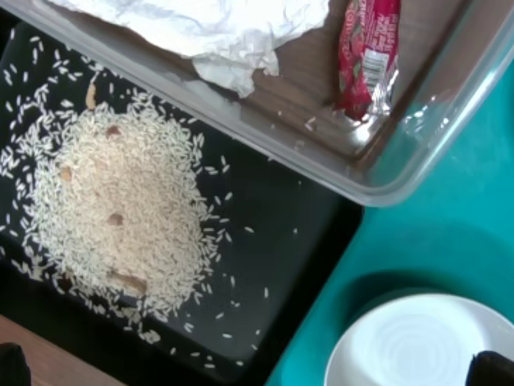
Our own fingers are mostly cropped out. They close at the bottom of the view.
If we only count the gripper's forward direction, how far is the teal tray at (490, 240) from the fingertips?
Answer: 18.0 cm.
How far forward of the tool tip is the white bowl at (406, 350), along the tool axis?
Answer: 16.0 cm.
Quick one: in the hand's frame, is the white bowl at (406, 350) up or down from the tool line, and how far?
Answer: 14.9 cm down.
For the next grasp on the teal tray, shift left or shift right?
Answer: Right.
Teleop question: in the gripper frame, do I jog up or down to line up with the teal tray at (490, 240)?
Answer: Down.
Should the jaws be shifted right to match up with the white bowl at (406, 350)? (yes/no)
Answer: Yes.
